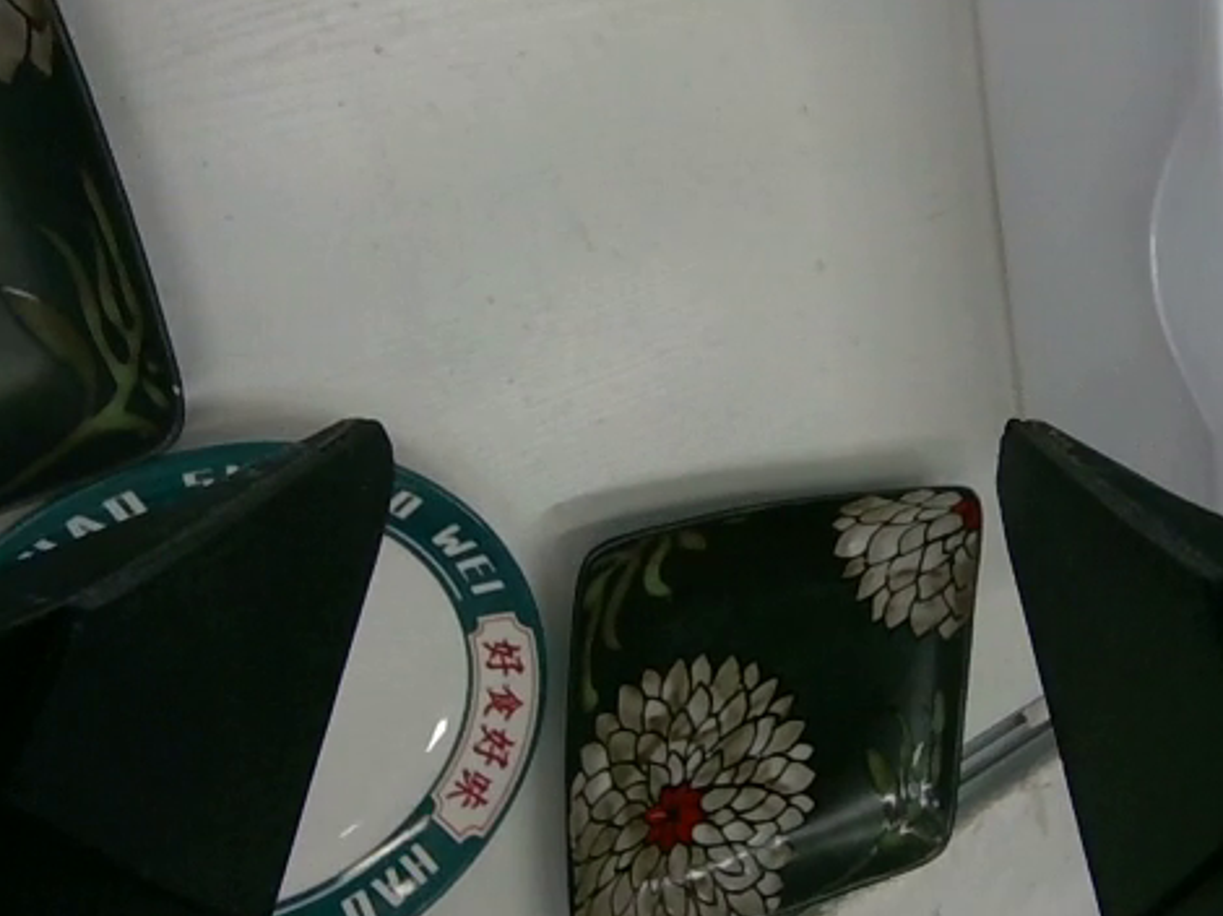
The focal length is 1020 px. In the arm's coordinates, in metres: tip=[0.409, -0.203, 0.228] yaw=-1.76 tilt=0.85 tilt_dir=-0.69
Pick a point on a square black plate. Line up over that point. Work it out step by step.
Square black plate: at (32, 360)
Spot straight below the gripper: (401, 285)
Error right in the picture ≈ -0.105 m
Error up in the picture ≈ -0.013 m
Picture right, in the arm's axes = (cos(yaw), sin(yaw)) = (cos(-1.76), sin(-1.76)) = (-0.188, -0.982)
Picture up, in the arm's axes = (-sin(yaw), cos(yaw)) = (0.982, -0.188)
Move = error right × picture right + error up × picture up = -0.105 × (-0.188, -0.982) + (-0.013) × (0.982, -0.188) = (0.007, 0.106) m
Target = tip + move = (0.409, -0.203) + (0.007, 0.106) = (0.416, -0.097) m
Distance to move = √(0.007² + 0.106²) = 0.106 m
Lined up already (within 0.02 m)? 0.106 ≥ 0.02, so no
